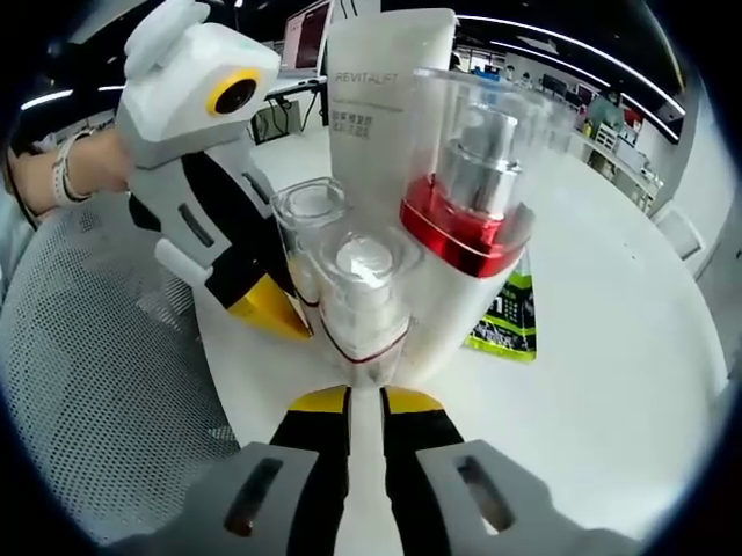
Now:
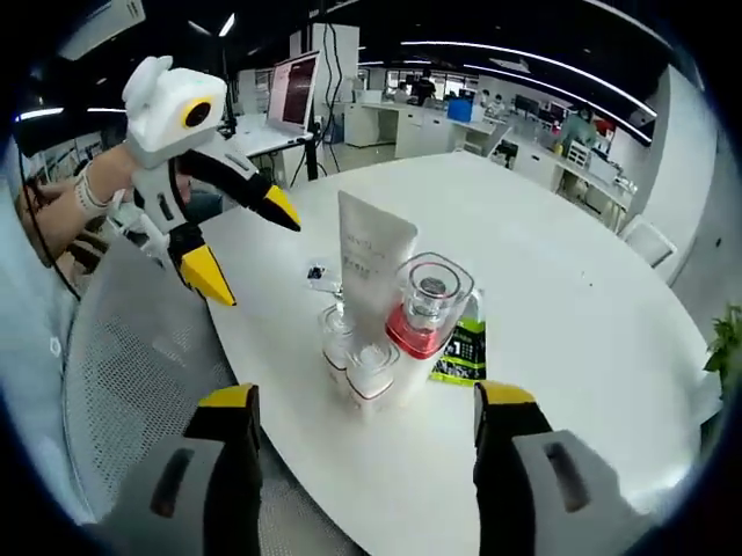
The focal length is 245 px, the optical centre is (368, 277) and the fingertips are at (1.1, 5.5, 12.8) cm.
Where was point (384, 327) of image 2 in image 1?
[398, 209]
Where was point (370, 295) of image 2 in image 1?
[374, 163]
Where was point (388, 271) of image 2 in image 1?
[404, 104]
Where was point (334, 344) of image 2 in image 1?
[296, 249]
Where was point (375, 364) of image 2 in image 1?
[370, 273]
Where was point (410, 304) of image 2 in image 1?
[454, 143]
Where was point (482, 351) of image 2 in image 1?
[530, 313]
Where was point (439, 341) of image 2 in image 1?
[508, 239]
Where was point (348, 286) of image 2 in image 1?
[340, 164]
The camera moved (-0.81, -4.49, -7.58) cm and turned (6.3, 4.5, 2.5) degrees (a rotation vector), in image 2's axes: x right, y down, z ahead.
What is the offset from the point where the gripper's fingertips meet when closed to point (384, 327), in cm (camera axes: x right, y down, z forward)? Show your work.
Match in image 1: (398, 209)
Lens distortion: small
With the camera's turn undone = (398, 209) rotated by (-6.3, -4.5, -2.5) degrees = (376, 237)
Disparity in y = 237 - 327 = -90 px
Pixels from centre = 237 - 277 = -40 px
Depth = (focal length * move down - pixels from centre * move ahead) / disparity = (245 * (-4.49) - (-40) * (-7.58)) / (-90) = (-1100.05 - 303.2) / (-90) = -1403.25 / (-90) = 15.6 cm
Right of the camera = (x - centre x) * depth / focal length = (384 - 368) * 15.6 / 245 = 1.0 cm
Down from the camera = (y - centre y) * depth / focal length = (327 - 277) * 15.6 / 245 = 3.2 cm
Offset = (right, down, depth) - fingertips = (1.0, 3.2, 15.6) - (1.1, 5.5, 12.8) = (-0.1, -2.3, 2.8) cm
Between the fingers? no
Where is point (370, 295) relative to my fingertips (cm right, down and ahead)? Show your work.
Match in image 1: (374, 163)
Lens distortion: small
With the camera's turn undone = (374, 163) rotated by (-6.3, -4.5, -2.5) degrees = (351, 194)
Disparity in y = 194 - 295 = -101 px
Pixels from centre = 194 - 277 = -83 px
Depth = (focal length * move down - pixels from centre * move ahead) / disparity = (245 * (-4.49) - (-83) * (-7.58)) / (-101) = (-1100.05 - 629.14) / (-101) = -1729.19 / (-101) = 17.1 cm
Right of the camera = (x - centre x) * depth / focal length = (370 - 368) * 17.1 / 245 = 0.1 cm
Down from the camera = (y - centre y) * depth / focal length = (295 - 277) * 17.1 / 245 = 1.3 cm
Offset = (right, down, depth) - fingertips = (0.1, 1.3, 17.1) - (1.1, 5.5, 12.8) = (-1.0, -4.2, 4.3) cm
Between the fingers? no
